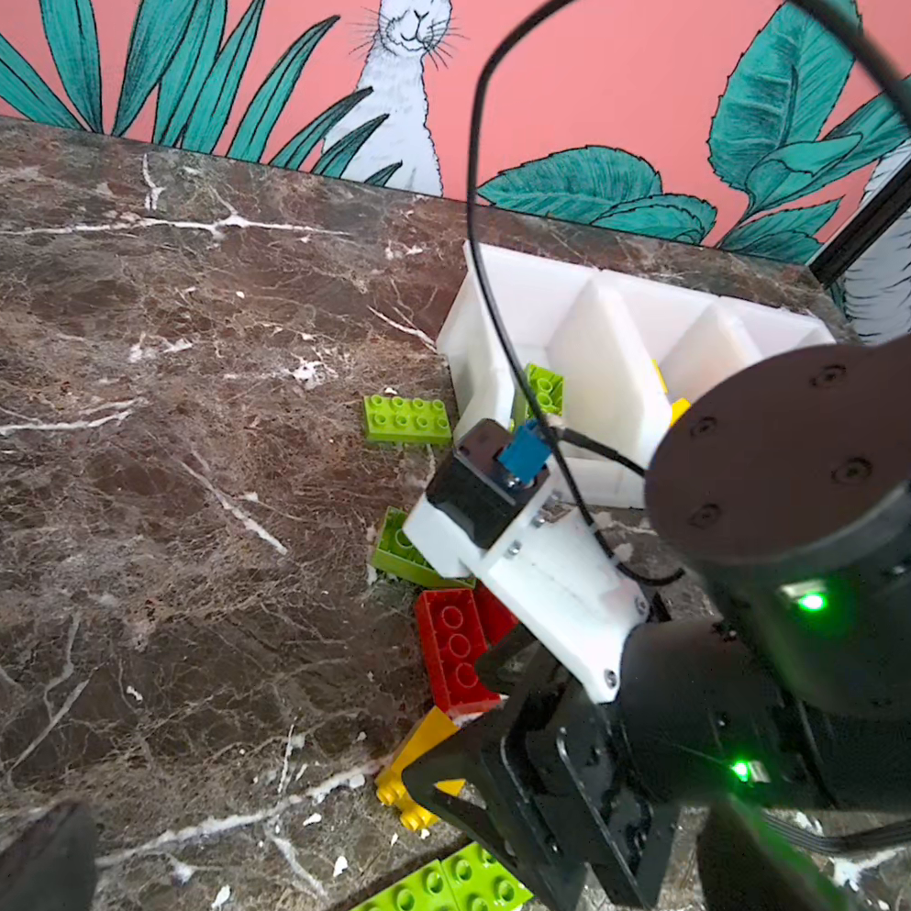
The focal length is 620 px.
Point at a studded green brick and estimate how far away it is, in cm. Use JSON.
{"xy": [399, 420], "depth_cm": 44.6}
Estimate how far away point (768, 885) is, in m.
0.079
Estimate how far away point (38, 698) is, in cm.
29.5
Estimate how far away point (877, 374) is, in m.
0.125
